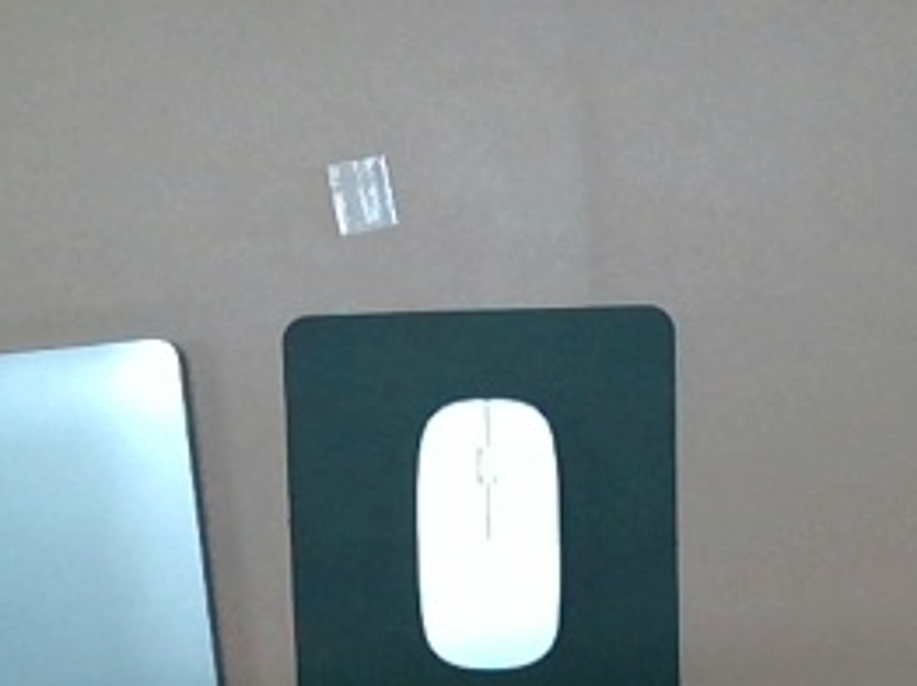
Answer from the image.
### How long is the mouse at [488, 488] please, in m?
Approx. 0.113 m.

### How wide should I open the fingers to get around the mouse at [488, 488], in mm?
Approx. 58 mm.

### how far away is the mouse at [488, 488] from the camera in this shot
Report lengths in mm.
Approx. 564 mm.

